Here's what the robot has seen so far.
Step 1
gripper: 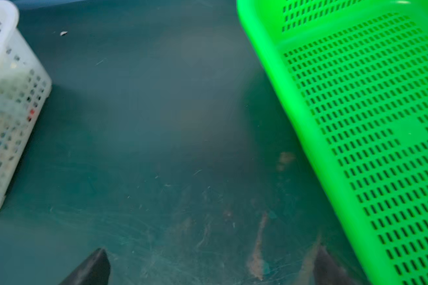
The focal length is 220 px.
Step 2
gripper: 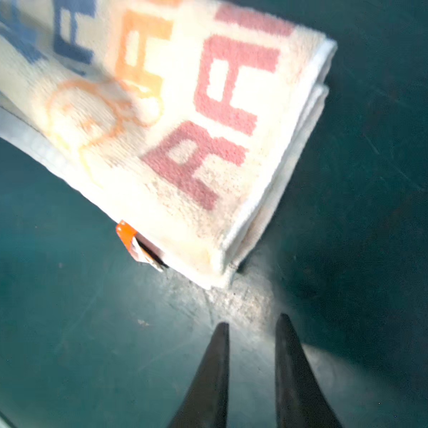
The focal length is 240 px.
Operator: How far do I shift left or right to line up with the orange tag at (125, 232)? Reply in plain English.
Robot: Looks like 61 millimetres to the left.
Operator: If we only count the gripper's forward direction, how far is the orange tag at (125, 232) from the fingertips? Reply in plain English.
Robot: About 46 millimetres along the axis.
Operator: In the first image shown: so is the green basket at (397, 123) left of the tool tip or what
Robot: No.
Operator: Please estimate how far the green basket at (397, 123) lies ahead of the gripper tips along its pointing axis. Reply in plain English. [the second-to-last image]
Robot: Around 144 millimetres to go.
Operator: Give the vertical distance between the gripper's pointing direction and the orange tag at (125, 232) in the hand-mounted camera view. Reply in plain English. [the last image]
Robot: 14 millimetres up in the wrist view.
